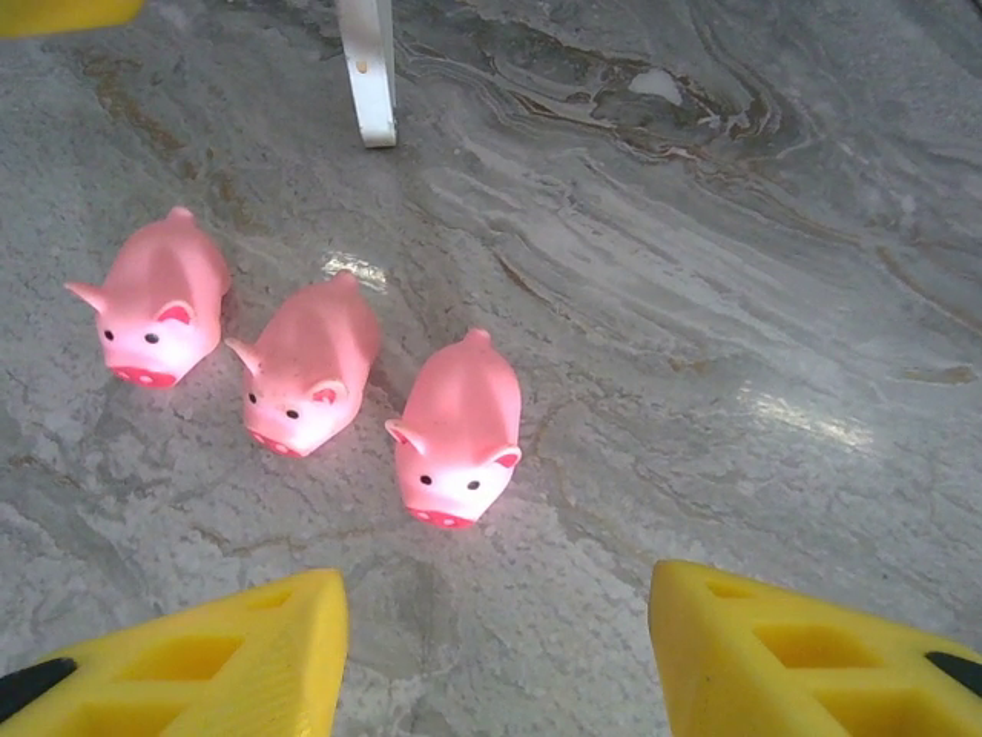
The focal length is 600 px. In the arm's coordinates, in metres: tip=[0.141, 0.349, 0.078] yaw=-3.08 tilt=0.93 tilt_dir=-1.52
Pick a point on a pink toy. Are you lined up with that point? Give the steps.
Pink toy: pixel (458, 453)
Where the gripper would land if lowered straight down: (497, 630)
Error right in the picture ≈ -0.009 m
Error up in the picture ≈ 0.038 m
Picture right, in the arm's axes = (cos(yaw), sin(yaw)) = (cos(-3.08), sin(-3.08)) = (-0.998, -0.062)
Picture up, in the arm's axes = (-sin(yaw), cos(yaw)) = (0.062, -0.998)
Move = error right * picture right + error up * picture up = -0.009 * (-0.998, -0.062) + 0.038 * (0.062, -0.998) = (0.011, -0.037) m
New position = tip + move = (0.141, 0.349) + (0.011, -0.037) = (0.152, 0.312) m
Length of the move = sqrt(0.011^2 + (-0.037)^2) = 0.039 m
Lined up (within 0.02 m)? 0.039 >= 0.02, so no
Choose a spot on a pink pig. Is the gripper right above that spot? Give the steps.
Pink pig: pixel (158, 300)
Where the gripper would land if lowered straight down: (497, 630)
Error right in the picture ≈ -0.088 m
Error up in the picture ≈ 0.080 m
Picture right, in the arm's axes = (cos(yaw), sin(yaw)) = (cos(-3.08), sin(-3.08)) = (-0.998, -0.062)
Picture up, in the arm's axes = (-sin(yaw), cos(yaw)) = (0.062, -0.998)
Move = error right * picture right + error up * picture up = -0.088 * (-0.998, -0.062) + 0.080 * (0.062, -0.998) = (0.093, -0.074) m
New position = tip + move = (0.141, 0.349) + (0.093, -0.074) = (0.234, 0.275) m
Length of the move = sqrt(0.093^2 + (-0.074)^2) = 0.119 m
Lined up (within 0.02 m)? 0.119 >= 0.02, so no
